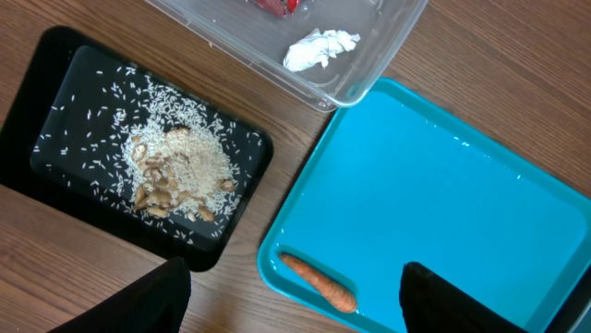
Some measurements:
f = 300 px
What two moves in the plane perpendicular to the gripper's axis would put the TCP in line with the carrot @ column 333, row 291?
Translate 4.8 cm to the right and 24.0 cm down.
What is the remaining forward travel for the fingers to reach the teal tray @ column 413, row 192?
26.7 cm forward.
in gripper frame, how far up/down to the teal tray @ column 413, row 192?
The TCP, moving up or down in gripper coordinates to center on the teal tray @ column 413, row 192, needs to go 13.0 cm down.
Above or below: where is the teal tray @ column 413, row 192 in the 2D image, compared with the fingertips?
The teal tray @ column 413, row 192 appears above the fingertips in the 2D image.
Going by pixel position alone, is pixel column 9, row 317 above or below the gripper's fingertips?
In the photo, pixel column 9, row 317 is below the gripper's fingertips.
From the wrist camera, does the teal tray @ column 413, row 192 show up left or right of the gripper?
That's right.
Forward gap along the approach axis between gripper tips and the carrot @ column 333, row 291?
The carrot @ column 333, row 291: 20.4 cm.
